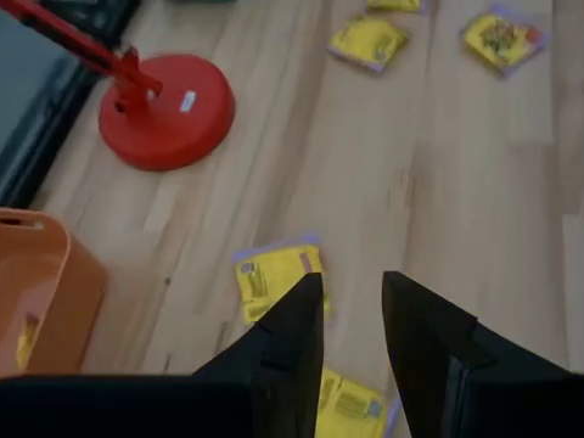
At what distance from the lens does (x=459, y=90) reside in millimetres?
422

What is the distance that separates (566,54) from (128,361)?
55.3cm

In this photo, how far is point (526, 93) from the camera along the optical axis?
411 mm

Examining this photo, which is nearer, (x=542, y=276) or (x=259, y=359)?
(x=259, y=359)

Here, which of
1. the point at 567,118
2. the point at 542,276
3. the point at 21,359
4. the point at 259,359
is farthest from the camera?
the point at 567,118

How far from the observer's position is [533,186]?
1.202ft

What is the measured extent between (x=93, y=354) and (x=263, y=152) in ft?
0.81

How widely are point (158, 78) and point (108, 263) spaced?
8.16 inches

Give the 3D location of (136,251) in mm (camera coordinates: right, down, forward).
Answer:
(-150, 31, 389)

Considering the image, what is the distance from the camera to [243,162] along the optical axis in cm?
41.6

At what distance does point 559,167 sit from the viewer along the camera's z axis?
14.62 inches

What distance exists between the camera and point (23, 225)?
359 millimetres

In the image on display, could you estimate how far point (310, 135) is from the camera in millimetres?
420

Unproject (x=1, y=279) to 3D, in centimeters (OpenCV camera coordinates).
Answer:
(-27.8, 5.8, 38.9)

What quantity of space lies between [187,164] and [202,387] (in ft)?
1.34

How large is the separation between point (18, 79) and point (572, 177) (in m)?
0.66

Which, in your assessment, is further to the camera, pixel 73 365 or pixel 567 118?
pixel 567 118

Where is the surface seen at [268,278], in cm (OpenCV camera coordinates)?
(-2.0, 5.2, 34.8)

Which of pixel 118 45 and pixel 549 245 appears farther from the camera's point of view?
pixel 118 45

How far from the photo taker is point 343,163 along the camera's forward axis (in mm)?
401

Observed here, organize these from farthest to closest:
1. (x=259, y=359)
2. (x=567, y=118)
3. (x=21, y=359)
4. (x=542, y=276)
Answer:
(x=567, y=118)
(x=21, y=359)
(x=542, y=276)
(x=259, y=359)

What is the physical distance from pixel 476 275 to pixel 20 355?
1.345 feet

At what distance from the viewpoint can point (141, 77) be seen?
376 mm
